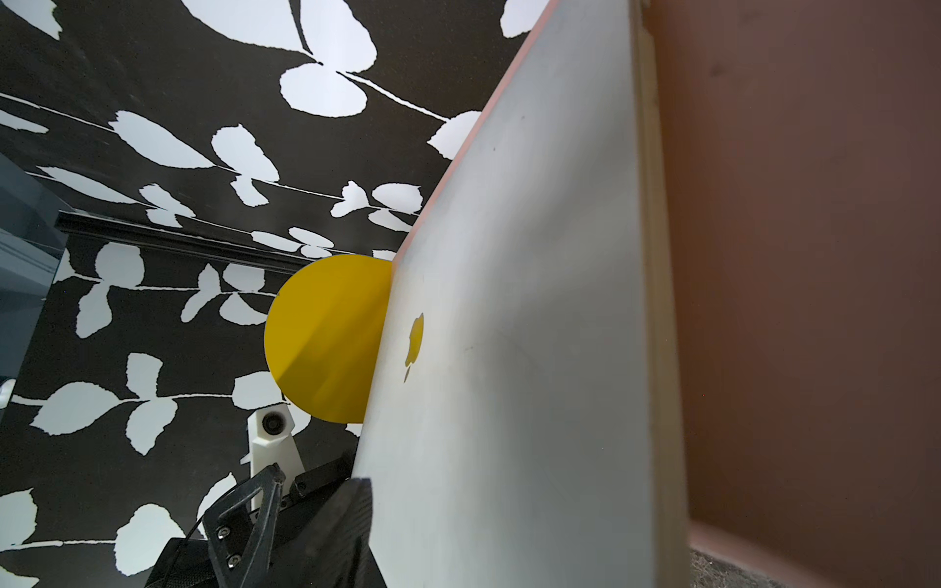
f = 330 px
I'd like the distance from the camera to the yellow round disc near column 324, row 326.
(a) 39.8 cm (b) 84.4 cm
a
